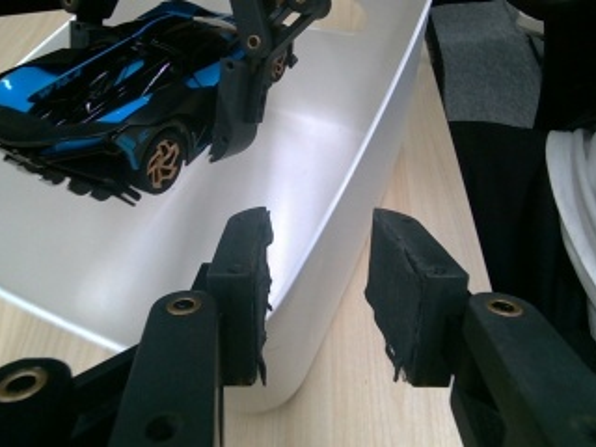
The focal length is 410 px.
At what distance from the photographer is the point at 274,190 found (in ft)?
1.097

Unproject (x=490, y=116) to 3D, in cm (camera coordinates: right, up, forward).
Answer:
(56.5, 31.5, 119.9)

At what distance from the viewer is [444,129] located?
355mm

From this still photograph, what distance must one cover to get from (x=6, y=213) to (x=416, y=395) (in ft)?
0.845

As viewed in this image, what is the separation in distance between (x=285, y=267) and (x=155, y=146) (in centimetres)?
18.3

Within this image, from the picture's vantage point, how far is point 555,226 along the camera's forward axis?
0.343 m

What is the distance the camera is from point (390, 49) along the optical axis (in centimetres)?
29.3

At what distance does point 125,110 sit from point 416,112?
0.299 m

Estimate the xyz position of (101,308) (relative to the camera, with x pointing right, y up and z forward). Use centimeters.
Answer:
(-14.3, -6.2, 28.9)

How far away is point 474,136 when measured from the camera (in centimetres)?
44.0

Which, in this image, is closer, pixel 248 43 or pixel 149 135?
pixel 149 135

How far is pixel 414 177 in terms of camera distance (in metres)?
0.329

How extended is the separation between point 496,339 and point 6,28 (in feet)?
2.244

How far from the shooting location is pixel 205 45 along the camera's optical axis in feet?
0.507

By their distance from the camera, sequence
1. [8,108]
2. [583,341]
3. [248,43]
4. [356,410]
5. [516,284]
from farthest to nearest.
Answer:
[516,284] → [583,341] → [356,410] → [248,43] → [8,108]

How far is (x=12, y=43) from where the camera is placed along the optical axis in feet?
1.654

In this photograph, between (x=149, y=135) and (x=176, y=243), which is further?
(x=176, y=243)

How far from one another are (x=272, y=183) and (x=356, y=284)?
11.3 centimetres

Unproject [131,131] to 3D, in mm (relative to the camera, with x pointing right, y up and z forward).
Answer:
(-49, 27, 118)

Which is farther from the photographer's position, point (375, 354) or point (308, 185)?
point (308, 185)

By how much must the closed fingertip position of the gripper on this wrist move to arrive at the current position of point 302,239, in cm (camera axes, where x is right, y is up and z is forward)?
(-0.3, -0.4, 19.3)

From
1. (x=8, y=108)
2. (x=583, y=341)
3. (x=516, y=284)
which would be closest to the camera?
(x=8, y=108)

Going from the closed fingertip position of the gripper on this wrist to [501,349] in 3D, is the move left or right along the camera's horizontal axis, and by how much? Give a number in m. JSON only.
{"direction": "right", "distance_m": 0.023}

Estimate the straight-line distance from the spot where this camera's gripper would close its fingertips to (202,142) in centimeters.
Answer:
6.9

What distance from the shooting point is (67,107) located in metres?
0.126

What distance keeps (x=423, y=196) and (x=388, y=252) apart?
0.240 metres

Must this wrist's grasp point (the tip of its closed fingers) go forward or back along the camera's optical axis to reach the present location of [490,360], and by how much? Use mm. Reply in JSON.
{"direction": "back", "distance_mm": 52}
